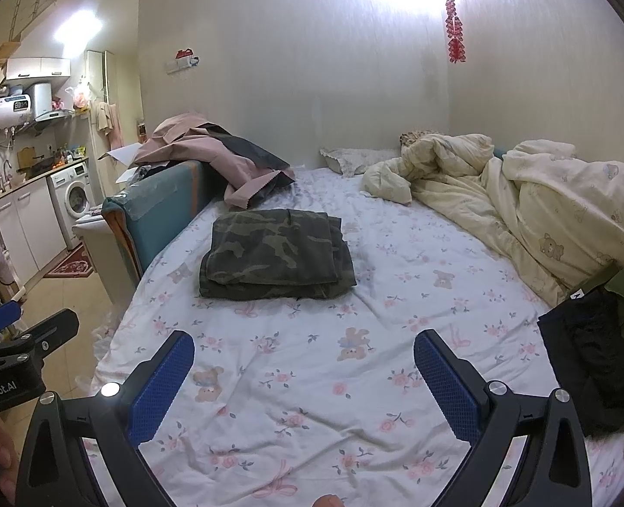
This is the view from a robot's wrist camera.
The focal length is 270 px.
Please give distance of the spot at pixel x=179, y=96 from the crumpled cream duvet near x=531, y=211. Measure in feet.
6.1 ft
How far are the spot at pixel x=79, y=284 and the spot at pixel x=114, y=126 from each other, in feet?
6.4 ft
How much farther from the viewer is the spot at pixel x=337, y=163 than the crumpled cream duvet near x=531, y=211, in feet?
3.1 ft
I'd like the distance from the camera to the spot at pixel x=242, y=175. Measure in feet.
3.1 ft
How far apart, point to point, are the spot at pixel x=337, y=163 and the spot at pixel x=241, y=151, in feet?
1.8 ft
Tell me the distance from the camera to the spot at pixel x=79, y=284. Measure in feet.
4.5 ft
